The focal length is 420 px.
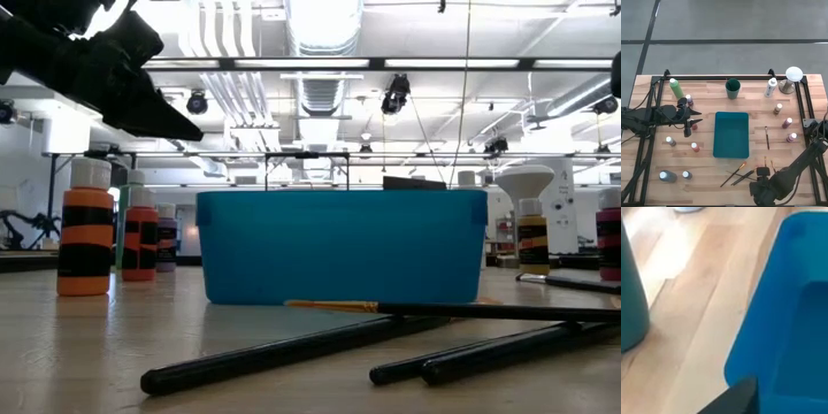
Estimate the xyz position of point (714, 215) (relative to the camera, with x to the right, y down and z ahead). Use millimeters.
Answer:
(-10, -113, 507)

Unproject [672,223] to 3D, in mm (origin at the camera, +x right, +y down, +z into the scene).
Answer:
(-61, -104, 512)

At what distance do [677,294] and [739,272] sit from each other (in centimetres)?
6.4

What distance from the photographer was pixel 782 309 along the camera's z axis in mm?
336

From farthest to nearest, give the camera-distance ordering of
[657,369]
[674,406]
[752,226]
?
[752,226] > [657,369] > [674,406]

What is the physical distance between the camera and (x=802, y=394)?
0.30 metres

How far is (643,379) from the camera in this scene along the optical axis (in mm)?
342

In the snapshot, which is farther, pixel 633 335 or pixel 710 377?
pixel 633 335

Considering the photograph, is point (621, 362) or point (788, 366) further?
point (621, 362)

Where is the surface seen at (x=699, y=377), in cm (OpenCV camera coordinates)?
(-1.9, 5.2, 33.2)

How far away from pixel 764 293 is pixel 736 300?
93 millimetres

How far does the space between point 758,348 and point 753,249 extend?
0.18m

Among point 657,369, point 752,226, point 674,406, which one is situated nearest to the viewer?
point 674,406

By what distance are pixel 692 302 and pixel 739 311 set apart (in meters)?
0.05

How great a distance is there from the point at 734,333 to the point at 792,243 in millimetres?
90

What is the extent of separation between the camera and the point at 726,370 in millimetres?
242

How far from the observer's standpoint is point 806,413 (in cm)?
22.9

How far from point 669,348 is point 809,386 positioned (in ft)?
0.41

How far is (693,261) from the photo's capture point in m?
0.45

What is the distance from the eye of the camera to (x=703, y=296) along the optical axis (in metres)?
0.40

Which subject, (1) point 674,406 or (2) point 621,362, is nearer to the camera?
(1) point 674,406

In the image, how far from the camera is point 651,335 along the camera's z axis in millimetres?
378

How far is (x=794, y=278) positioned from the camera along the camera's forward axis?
363 mm
